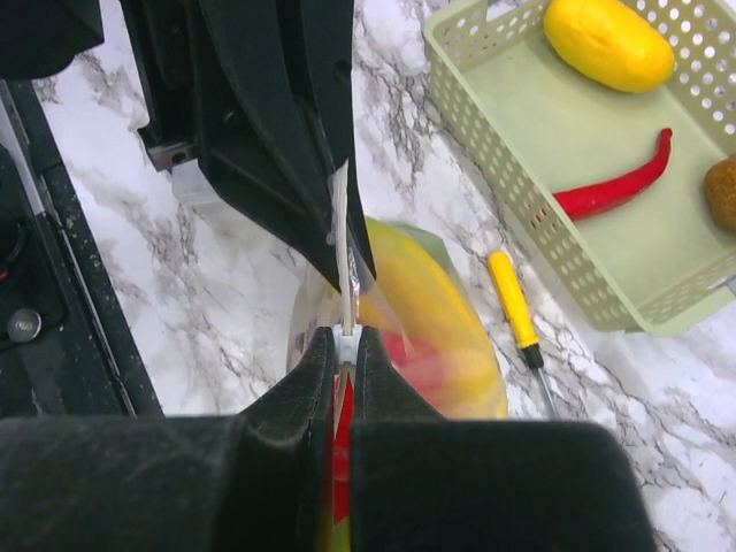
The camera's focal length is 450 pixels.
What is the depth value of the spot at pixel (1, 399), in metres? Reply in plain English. It's about 0.382m away.
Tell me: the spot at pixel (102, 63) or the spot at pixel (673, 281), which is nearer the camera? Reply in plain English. The closer one is the spot at pixel (673, 281).
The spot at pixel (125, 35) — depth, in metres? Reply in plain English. Looks like 0.462m.
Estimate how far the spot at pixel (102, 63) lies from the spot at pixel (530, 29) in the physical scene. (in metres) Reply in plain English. Straight line: 0.427m.
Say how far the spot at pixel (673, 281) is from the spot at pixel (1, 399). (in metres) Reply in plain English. Looks like 0.580m.
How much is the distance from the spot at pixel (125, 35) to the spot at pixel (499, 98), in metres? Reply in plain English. Around 0.386m.
